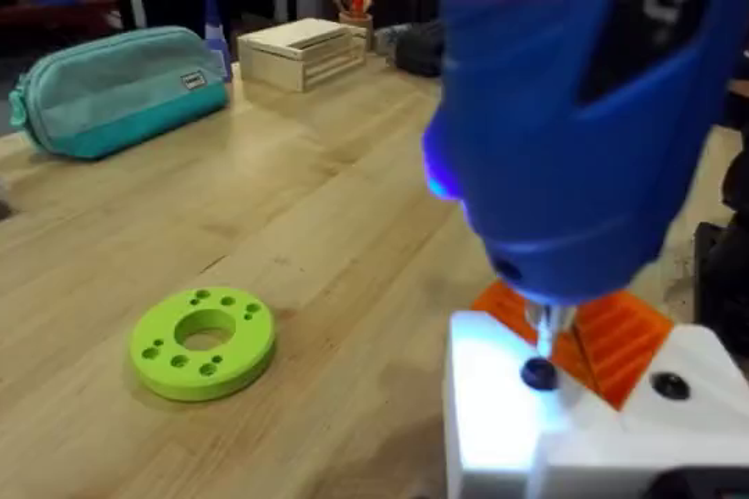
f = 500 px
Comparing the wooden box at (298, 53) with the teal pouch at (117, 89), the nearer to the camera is the teal pouch.
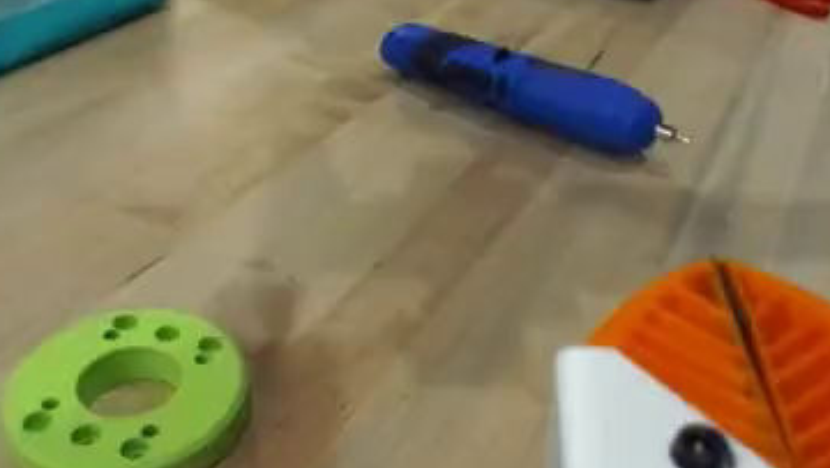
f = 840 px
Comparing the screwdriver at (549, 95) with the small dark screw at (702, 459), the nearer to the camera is the small dark screw.
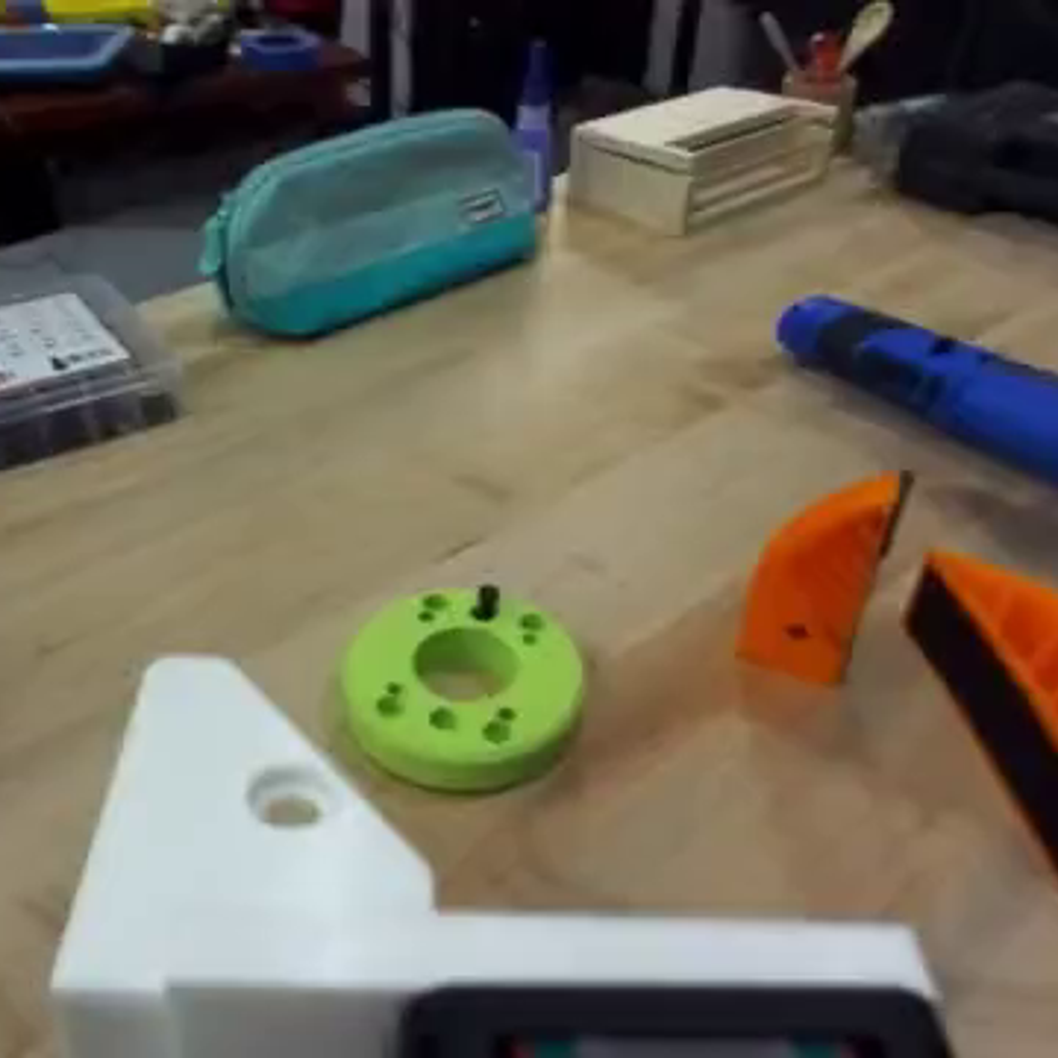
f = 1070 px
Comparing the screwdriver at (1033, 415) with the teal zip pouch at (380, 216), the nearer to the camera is the screwdriver.
